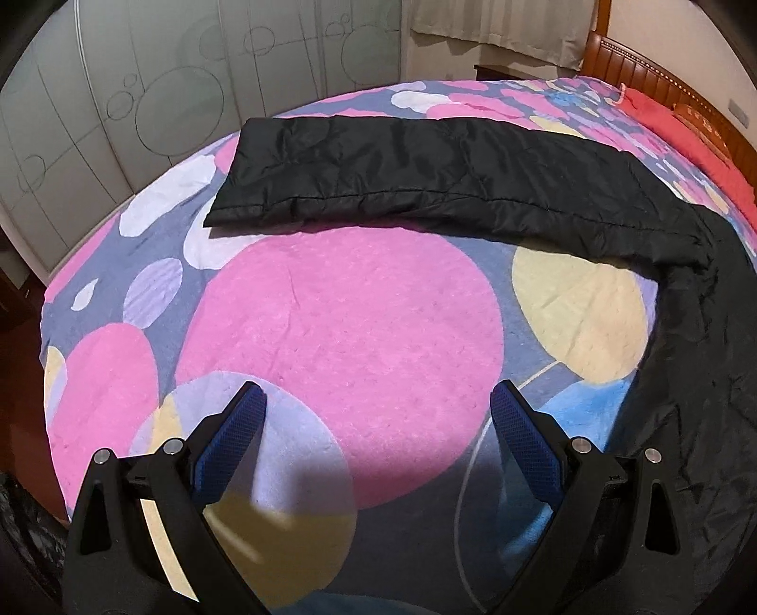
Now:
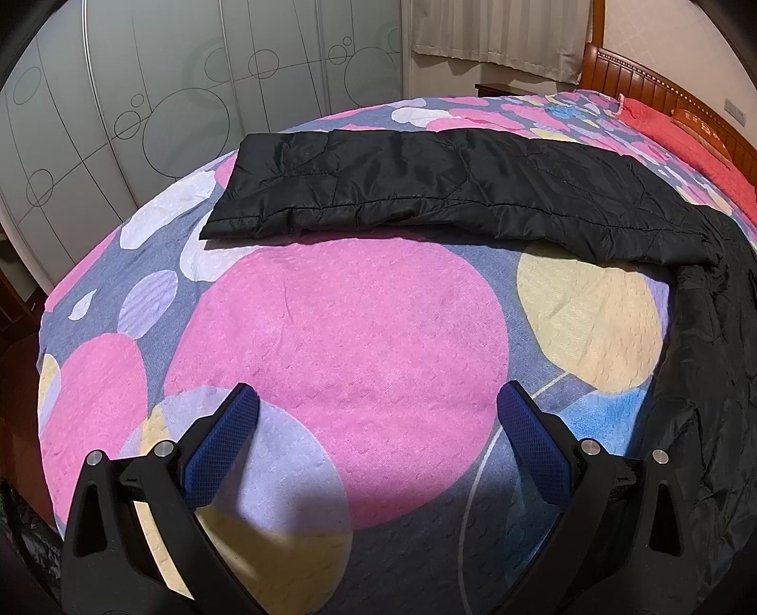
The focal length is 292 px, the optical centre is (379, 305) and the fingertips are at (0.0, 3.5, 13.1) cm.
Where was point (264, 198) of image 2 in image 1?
[267, 187]
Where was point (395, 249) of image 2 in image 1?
[395, 238]
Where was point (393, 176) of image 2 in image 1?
[395, 167]
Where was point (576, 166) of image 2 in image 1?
[574, 162]
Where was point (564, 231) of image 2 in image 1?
[558, 227]
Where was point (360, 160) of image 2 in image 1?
[363, 150]
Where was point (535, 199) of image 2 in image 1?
[532, 195]
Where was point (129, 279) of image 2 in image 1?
[132, 268]
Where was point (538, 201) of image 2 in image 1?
[535, 197]
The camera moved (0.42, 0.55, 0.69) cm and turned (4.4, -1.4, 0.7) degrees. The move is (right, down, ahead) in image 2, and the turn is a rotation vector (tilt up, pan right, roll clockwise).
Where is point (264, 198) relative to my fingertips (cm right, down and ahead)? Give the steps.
Same point in image 1: (267, 187)
Lens distortion: too large to triangulate
Depth: about 16.6 cm
Right of the camera: about -7.3 cm
Down from the camera: about -6.7 cm
Offset = (right, down, depth) - fingertips = (-7.3, -6.7, 16.6) - (0.0, 3.5, 13.1) = (-7.3, -10.2, 3.5) cm
Would closing now pinch that exact spot? no
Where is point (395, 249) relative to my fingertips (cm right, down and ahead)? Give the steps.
Same point in image 1: (395, 238)
Lens distortion: small
Without the rotation = (395, 238) rotated by (-4.4, 1.4, -0.7) degrees = (401, 261)
Disparity in y = 261 - 249 = 12 px
Pixels from centre = 261 - 305 = -44 px
Depth = (focal length * move down - pixels from centre * move ahead) / disparity = (292 * 0.55 - (-44) * 0.69) / 12 = (160.6 - (-30.36)) / 12 = 190.96 / 12 = 15.9 cm
Right of the camera = (x - centre x) * depth / focal length = (395 - 379) * 15.9 / 292 = 0.9 cm
Down from the camera = (y - centre y) * depth / focal length = (249 - 305) * 15.9 / 292 = -3.0 cm
Offset = (right, down, depth) - fingertips = (0.9, -3.0, 15.9) - (0.0, 3.5, 13.1) = (0.9, -6.5, 2.8) cm
Would closing now pinch that exact spot? no
